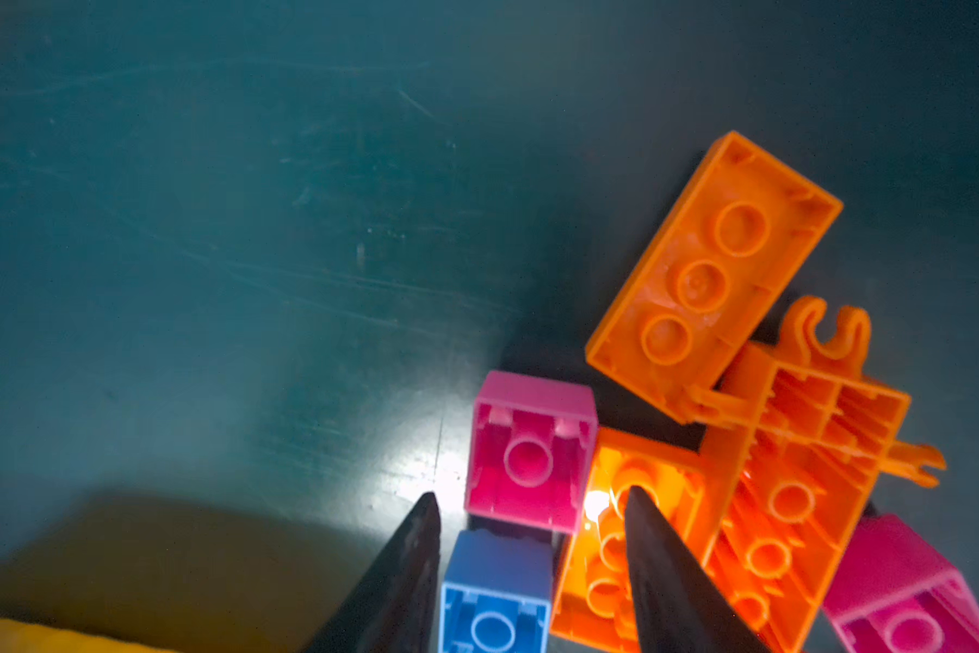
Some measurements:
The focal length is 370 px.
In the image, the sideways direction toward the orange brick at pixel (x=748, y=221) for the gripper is right.
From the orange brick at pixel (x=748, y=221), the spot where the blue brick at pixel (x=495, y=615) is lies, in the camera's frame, 0.07m left, 0.10m down and 0.01m forward.
